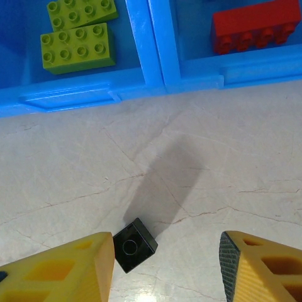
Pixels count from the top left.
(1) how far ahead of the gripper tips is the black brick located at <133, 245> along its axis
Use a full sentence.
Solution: In the pointing direction, the distance still to close between the jaws and the black brick located at <133, 245> is 3.3 in.
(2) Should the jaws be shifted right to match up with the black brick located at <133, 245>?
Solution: No.
